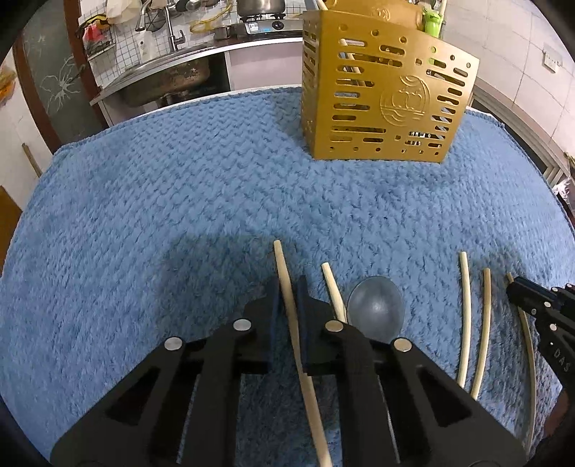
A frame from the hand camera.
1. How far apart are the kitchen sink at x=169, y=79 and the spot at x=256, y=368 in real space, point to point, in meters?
The distance of the kitchen sink at x=169, y=79 from the spot at x=256, y=368 is about 1.075 meters.
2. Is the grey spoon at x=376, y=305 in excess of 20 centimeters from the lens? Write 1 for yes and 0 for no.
0
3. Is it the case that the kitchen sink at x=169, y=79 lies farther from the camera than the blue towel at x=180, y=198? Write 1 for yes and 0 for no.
1
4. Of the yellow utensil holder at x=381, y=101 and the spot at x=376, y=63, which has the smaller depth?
Of the yellow utensil holder at x=381, y=101 and the spot at x=376, y=63, the lower depth value goes to the spot at x=376, y=63.
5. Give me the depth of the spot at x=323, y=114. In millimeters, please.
The camera is separated from the spot at x=323, y=114 by 153 millimeters.
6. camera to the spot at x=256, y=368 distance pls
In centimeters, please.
The spot at x=256, y=368 lies at roughly 6.2 centimeters from the camera.
